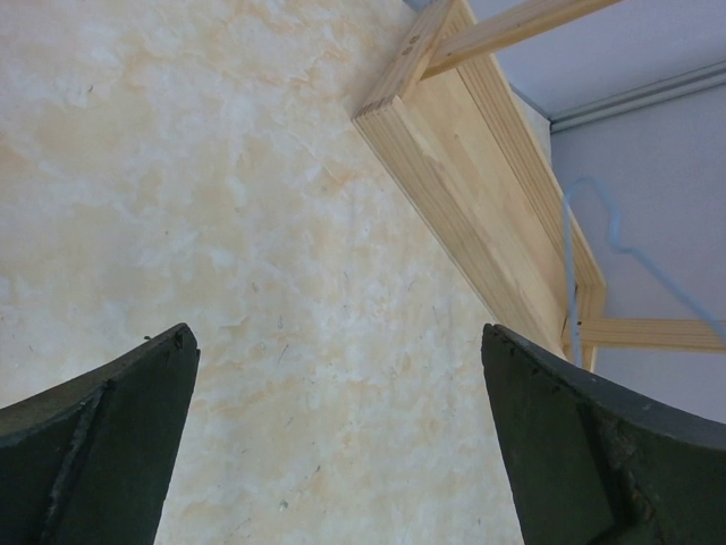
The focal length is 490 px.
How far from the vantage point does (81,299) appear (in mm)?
291

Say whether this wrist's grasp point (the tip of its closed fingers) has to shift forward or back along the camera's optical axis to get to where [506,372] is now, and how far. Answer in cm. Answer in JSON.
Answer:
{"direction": "back", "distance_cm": 1.9}

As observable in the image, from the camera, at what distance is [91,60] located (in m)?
0.31

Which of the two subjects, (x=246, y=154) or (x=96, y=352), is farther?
(x=246, y=154)

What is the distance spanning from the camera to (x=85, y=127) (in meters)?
0.30

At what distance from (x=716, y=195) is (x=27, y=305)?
3.028 feet

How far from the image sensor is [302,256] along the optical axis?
1.407 feet

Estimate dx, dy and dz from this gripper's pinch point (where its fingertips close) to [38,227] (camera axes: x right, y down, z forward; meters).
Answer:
(-0.183, -0.046, 0.128)

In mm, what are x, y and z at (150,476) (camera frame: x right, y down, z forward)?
(-49, 47, 109)

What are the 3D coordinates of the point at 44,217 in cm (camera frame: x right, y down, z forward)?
(-18.9, -3.3, 28.0)

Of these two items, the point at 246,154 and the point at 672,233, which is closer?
the point at 246,154

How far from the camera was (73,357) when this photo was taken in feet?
0.93

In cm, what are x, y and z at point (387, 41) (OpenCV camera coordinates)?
(2.7, -26.1, 55.3)

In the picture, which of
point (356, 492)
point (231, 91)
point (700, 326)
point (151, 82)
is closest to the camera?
point (151, 82)

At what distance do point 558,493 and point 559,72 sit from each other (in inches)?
33.22

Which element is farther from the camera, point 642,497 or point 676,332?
point 676,332

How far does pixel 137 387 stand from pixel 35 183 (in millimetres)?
240

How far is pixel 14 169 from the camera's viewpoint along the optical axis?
0.27m

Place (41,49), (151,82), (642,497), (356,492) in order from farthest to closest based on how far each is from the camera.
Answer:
(356,492) → (151,82) → (41,49) → (642,497)

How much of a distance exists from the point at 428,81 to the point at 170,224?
0.39 meters

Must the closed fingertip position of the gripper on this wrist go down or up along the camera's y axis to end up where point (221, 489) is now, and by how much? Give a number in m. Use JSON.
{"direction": "down", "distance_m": 0.138}

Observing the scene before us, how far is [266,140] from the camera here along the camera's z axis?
0.41 meters

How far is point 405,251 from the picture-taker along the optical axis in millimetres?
543

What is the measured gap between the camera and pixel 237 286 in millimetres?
377

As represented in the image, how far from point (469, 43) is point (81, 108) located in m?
0.36

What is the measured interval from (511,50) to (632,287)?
44.5cm

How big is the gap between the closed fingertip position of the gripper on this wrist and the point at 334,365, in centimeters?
30.3
